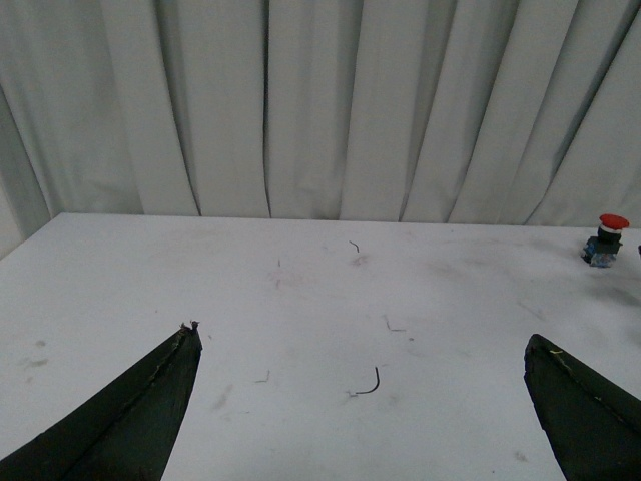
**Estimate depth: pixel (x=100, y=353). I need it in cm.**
About 42.6 centimetres.

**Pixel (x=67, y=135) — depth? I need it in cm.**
About 60.3 centimetres.

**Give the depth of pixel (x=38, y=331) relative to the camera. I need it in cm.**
About 45.2 centimetres.

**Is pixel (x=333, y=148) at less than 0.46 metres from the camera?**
No.

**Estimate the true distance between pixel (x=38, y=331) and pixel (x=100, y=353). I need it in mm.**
About 92 millimetres.

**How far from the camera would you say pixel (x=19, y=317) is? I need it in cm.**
About 47.3 centimetres.

